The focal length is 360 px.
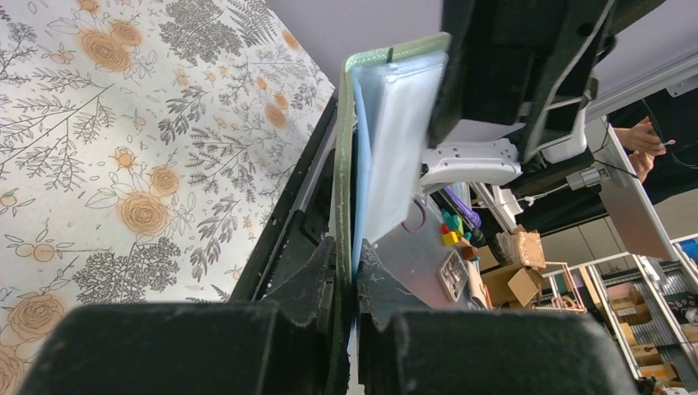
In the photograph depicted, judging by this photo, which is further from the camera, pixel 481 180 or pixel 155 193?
pixel 481 180

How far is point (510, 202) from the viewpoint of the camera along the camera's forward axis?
138.3 cm

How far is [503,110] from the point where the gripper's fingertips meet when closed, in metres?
0.158

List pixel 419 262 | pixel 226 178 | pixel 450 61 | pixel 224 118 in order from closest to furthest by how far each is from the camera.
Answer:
pixel 450 61
pixel 226 178
pixel 224 118
pixel 419 262

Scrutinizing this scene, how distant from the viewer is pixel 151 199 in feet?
1.046

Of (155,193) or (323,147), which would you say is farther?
(323,147)

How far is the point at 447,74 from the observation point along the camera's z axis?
193mm

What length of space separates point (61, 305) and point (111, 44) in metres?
0.258

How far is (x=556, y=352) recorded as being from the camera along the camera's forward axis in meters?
0.031

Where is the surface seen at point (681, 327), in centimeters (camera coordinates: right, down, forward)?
(285.5, 109.4, 303.1)

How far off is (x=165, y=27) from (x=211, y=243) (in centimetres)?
27.1

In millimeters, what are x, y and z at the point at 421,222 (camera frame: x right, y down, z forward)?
(152, 46, 767)

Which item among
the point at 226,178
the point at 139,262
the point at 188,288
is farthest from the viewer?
the point at 226,178

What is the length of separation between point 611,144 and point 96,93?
94.1 centimetres

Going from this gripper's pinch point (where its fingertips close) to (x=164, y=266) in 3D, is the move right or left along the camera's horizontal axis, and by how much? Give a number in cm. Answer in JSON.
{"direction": "left", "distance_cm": 15.9}

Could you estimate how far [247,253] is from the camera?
1.246 ft

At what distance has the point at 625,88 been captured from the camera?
2.136 ft

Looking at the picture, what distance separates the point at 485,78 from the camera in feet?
0.763

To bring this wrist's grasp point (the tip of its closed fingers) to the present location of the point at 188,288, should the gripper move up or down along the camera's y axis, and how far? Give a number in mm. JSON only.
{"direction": "down", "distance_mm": 59}

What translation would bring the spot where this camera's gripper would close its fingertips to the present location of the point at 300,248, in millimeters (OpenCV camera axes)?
(-60, 41, 295)

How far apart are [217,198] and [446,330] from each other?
14.83 inches

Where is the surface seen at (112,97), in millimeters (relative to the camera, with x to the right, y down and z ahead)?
(-223, -97, 328)

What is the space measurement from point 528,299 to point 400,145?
3.332 m

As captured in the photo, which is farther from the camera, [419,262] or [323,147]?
[419,262]

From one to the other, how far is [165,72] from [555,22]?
376 mm

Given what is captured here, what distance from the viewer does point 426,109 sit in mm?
182

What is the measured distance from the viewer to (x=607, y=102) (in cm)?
66.7
